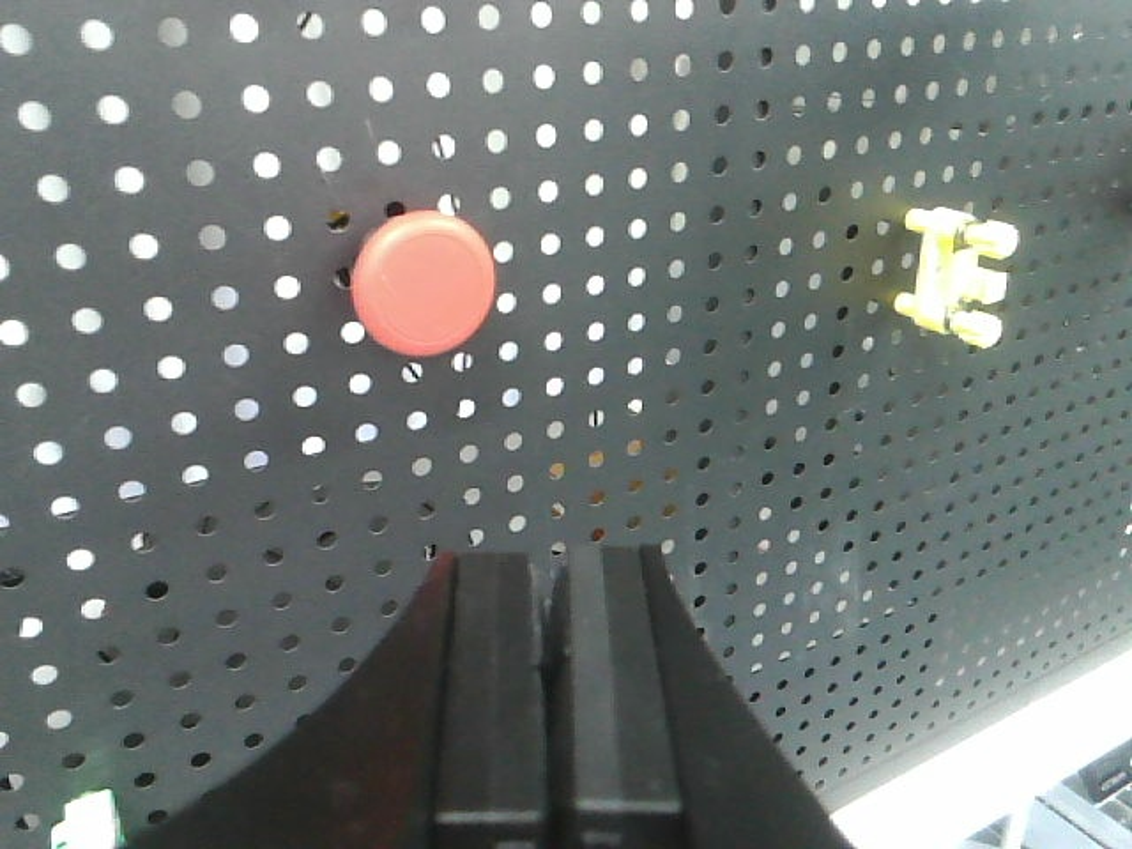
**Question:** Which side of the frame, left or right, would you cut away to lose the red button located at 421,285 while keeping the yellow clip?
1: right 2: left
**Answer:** 2

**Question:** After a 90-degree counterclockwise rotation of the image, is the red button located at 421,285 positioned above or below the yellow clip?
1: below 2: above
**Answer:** 1

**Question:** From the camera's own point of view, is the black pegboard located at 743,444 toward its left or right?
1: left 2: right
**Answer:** 2

